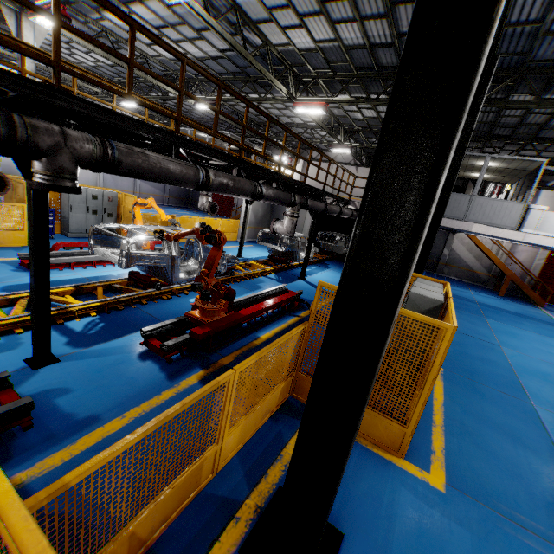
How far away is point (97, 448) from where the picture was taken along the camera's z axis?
344 cm

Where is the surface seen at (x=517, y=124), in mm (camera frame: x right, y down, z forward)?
(11687, -7433, 13477)

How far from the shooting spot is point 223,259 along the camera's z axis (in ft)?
31.8

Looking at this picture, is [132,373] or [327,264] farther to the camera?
[327,264]

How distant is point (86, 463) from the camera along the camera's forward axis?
5.89ft

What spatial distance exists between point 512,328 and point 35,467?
16403 mm

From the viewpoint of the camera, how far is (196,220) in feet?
54.1

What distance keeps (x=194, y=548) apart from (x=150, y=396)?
2229 millimetres

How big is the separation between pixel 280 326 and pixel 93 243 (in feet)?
17.9

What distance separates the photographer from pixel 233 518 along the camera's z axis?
3.00 m

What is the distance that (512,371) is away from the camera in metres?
8.08

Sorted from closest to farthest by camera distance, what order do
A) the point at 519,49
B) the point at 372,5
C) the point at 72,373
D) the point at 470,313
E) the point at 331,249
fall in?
the point at 72,373, the point at 372,5, the point at 519,49, the point at 470,313, the point at 331,249

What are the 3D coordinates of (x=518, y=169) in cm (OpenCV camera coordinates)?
(1171, -523, 1345)

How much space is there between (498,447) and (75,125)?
1012 cm

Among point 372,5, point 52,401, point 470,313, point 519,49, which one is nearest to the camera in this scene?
point 52,401

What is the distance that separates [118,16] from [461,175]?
1923 centimetres

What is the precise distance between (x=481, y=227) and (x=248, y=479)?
1443cm

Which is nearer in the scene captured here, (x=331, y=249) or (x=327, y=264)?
(x=327, y=264)

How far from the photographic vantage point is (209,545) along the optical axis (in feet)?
8.98

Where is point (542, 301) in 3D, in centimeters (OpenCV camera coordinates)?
(1838, 171, 1919)

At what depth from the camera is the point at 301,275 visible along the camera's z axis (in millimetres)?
13344

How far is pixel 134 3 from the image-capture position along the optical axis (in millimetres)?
10250
